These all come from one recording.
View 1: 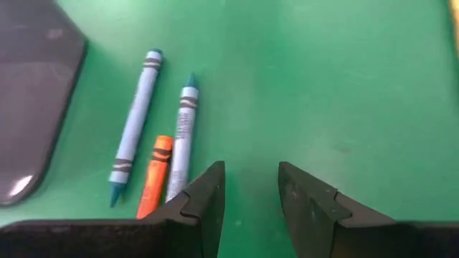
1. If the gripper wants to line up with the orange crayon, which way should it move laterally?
Left.
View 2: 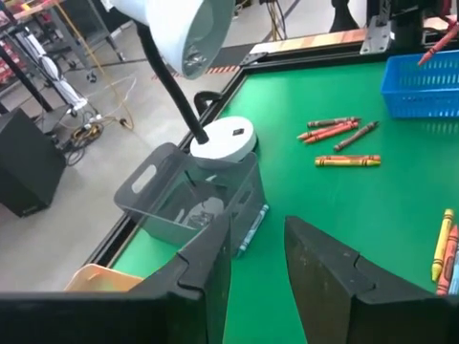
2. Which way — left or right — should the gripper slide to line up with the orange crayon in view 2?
Right.
